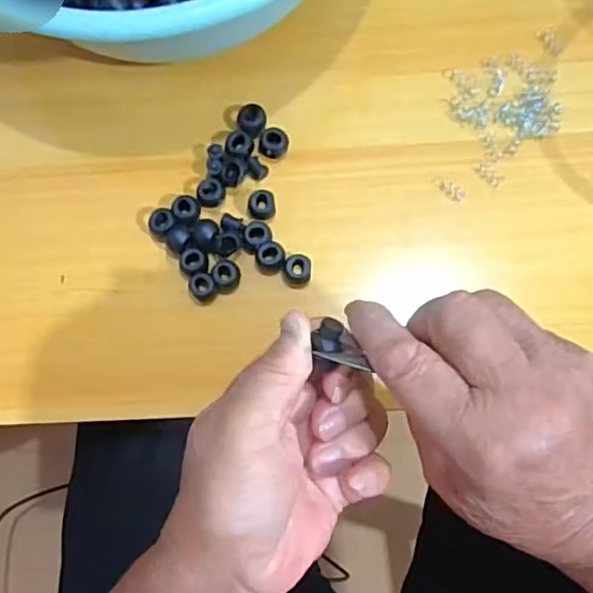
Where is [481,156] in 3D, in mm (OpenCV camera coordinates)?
(112, -82, 384)

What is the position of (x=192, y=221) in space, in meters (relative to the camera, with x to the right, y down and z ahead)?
(-0.063, -0.043, 0.377)

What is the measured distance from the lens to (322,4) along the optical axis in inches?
16.44

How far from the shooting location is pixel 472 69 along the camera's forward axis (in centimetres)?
40.0

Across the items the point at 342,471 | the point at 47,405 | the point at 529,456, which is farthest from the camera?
the point at 47,405

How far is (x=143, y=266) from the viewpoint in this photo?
0.38m

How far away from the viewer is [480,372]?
8.52 inches

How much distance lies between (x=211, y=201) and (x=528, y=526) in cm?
25.7

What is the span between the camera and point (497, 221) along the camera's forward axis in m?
0.38

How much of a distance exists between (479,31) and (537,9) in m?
0.04

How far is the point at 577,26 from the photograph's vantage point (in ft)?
1.32

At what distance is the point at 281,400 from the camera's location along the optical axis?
241 millimetres

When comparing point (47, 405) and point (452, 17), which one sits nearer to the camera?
point (47, 405)

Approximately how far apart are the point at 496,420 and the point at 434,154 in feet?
0.74

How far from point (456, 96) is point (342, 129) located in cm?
7.2

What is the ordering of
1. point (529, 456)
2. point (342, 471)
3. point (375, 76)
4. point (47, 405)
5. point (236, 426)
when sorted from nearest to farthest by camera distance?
point (529, 456) < point (236, 426) < point (342, 471) < point (47, 405) < point (375, 76)

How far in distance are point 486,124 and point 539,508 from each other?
0.822 ft

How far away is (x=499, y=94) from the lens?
392mm

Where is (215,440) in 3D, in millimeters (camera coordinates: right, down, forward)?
(-32, 57, 229)

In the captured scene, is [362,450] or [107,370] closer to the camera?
[362,450]

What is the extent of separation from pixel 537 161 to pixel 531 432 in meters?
0.23

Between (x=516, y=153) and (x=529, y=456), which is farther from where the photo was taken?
(x=516, y=153)

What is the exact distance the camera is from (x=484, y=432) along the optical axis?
20.5cm
